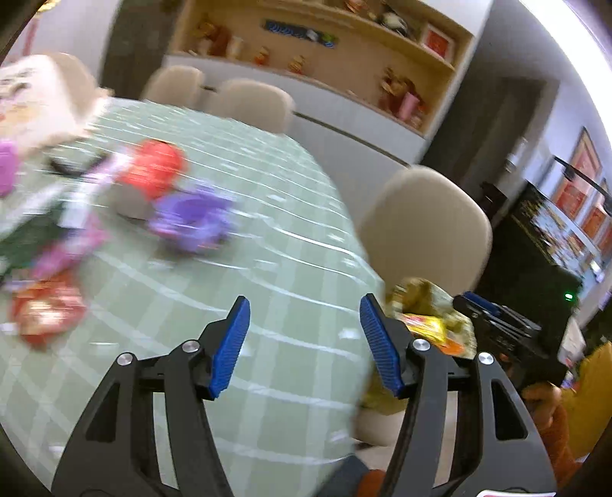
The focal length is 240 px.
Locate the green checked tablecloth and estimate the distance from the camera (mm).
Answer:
(267,267), 240 mm

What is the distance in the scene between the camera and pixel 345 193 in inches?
53.03

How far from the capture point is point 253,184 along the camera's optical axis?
36.0 cm

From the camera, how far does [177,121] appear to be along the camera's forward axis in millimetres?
482

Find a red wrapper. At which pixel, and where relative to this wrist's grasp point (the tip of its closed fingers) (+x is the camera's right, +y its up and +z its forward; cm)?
(152, 171), offset (-16.3, 11.3, 7.7)

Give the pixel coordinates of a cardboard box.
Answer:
(34, 99)

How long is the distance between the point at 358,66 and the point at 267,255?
1449 mm

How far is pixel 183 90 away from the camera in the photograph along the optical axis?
904 mm

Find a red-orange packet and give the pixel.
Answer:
[46,310]

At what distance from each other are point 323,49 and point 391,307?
4.889 feet

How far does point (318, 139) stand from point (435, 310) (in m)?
1.06

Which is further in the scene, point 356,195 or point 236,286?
point 356,195

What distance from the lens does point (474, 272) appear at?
1.854ft

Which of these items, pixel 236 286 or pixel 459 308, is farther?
pixel 459 308

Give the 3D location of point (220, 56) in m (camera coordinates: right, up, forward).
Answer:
(-0.554, 1.264, 1.126)

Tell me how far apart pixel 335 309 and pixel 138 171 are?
0.25 metres

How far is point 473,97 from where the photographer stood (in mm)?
1878

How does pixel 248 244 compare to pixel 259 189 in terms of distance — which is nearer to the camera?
pixel 248 244

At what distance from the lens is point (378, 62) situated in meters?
1.07

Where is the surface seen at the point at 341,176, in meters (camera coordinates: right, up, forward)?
(0.218, 0.387, 1.291)

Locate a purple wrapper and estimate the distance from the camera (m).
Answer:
(191,217), 0.204 m

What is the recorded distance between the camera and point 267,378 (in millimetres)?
155
